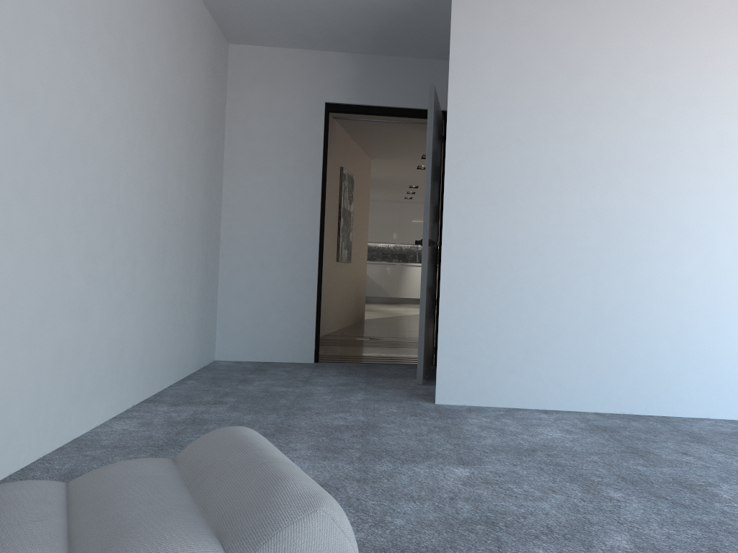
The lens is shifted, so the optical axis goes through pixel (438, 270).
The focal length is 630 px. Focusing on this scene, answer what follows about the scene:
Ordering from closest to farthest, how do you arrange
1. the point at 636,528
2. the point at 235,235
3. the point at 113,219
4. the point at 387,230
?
the point at 636,528 < the point at 113,219 < the point at 235,235 < the point at 387,230

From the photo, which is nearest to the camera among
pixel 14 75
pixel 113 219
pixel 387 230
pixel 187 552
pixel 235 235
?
pixel 187 552

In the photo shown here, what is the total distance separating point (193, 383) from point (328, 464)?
1898mm

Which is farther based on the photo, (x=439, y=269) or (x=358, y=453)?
(x=439, y=269)

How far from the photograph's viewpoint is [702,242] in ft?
11.8

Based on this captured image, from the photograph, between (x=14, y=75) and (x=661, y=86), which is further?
(x=661, y=86)

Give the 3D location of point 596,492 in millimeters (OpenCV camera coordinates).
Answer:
(556, 787, 2239)

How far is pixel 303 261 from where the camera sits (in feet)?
16.6

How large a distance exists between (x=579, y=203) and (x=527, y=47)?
946 millimetres

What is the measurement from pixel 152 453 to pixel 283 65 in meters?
3.48

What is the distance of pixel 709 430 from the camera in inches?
129

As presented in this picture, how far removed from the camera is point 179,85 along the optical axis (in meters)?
3.82

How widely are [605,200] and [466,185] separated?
799mm

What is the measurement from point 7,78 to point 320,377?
9.07ft

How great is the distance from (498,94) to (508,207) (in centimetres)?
66

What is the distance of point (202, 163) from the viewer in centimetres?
440

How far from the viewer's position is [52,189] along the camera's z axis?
237 centimetres

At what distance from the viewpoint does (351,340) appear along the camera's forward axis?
22.5ft

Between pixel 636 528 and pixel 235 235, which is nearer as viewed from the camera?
pixel 636 528

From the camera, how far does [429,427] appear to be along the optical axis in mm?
3095

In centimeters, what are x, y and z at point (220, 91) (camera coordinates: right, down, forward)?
(-165, -135, 481)

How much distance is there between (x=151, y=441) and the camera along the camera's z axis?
8.71ft

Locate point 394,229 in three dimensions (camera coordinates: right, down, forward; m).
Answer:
(-1.10, -1.02, 15.75)
